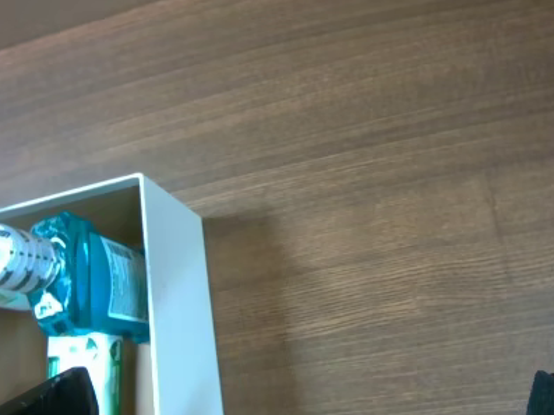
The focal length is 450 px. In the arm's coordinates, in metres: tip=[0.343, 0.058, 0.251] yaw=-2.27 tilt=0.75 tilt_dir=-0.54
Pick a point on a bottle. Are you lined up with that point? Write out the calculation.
Bottle: pixel (74, 270)
Going straight down, the gripper lands at: (373, 376)
Error right in the picture: about -0.167 m
Error up in the picture: about 0.058 m
Picture right, in the arm's axes = (cos(yaw), sin(yaw)) = (cos(-2.27), sin(-2.27)) = (-0.644, -0.765)
Picture up, in the arm's axes = (-sin(yaw), cos(yaw)) = (0.765, -0.644)
Move = error right * picture right + error up * picture up = -0.167 * (-0.644, -0.765) + 0.058 * (0.765, -0.644) = (0.152, 0.090) m
Target = tip + move = (0.343, 0.058) + (0.152, 0.090) = (0.495, 0.148) m
Distance to move = sqrt(0.152^2 + 0.090^2) = 0.177 m
Lined up (within 0.02 m)? 0.177 >= 0.02, so no
